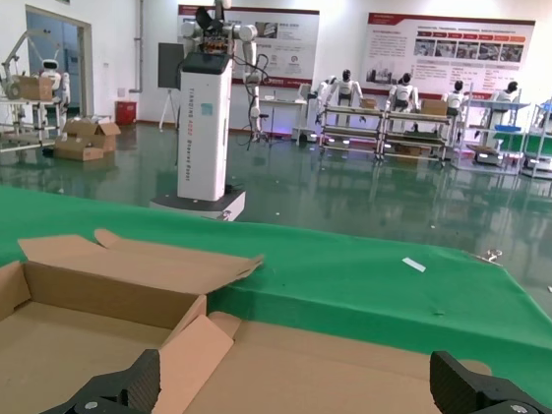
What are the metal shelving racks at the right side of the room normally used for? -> They are normally used for storing and holding items.
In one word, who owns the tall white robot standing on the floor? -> Unknown; the photo can't show that.
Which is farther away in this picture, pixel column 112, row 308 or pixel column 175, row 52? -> pixel column 175, row 52
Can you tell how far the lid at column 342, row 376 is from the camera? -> 0.41 metres
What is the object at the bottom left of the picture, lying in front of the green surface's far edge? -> It is an open cardboard box.
